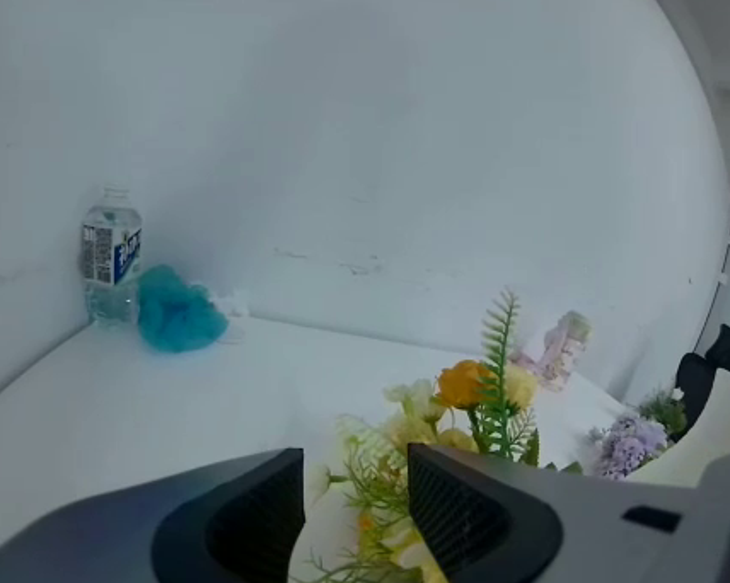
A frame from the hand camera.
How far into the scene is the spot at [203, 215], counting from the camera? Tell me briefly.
Estimated at 14.9 inches.
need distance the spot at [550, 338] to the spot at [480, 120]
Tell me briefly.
Roughly 19.3 inches.
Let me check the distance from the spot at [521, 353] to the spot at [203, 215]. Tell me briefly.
Roughly 31.3 inches in a straight line.
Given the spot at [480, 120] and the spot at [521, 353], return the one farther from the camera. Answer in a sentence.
The farther one is the spot at [521, 353].
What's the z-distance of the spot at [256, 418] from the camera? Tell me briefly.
Approximately 8.9 inches.
